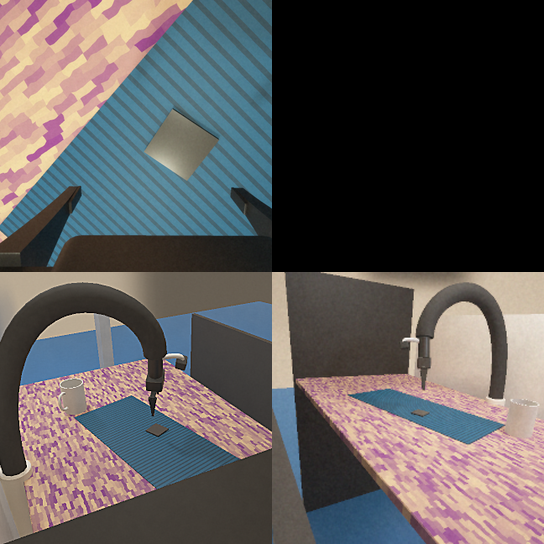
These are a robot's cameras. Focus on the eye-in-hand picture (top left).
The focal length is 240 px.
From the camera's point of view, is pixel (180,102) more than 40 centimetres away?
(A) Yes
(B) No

B

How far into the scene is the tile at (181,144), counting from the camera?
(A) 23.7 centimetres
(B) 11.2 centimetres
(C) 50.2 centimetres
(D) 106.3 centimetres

A

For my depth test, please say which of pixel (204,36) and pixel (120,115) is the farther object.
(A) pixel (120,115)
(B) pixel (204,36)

A

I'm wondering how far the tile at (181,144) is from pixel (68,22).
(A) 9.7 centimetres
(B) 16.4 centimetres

B

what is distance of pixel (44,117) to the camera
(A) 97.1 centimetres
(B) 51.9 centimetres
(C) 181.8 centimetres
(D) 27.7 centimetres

D

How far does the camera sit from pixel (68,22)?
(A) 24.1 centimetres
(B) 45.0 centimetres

A

